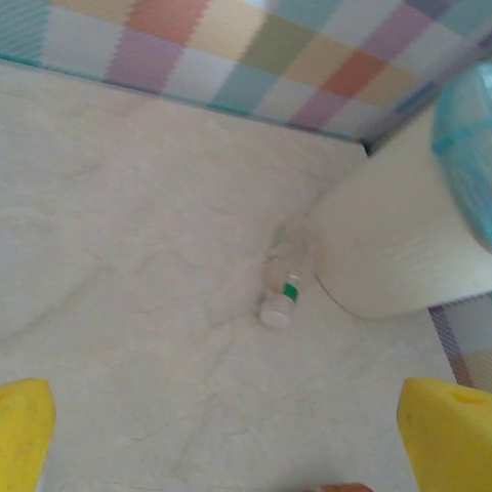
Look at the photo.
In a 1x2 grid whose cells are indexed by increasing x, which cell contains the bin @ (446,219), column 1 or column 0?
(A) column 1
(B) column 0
A
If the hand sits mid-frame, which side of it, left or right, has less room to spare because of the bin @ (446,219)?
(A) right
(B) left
A
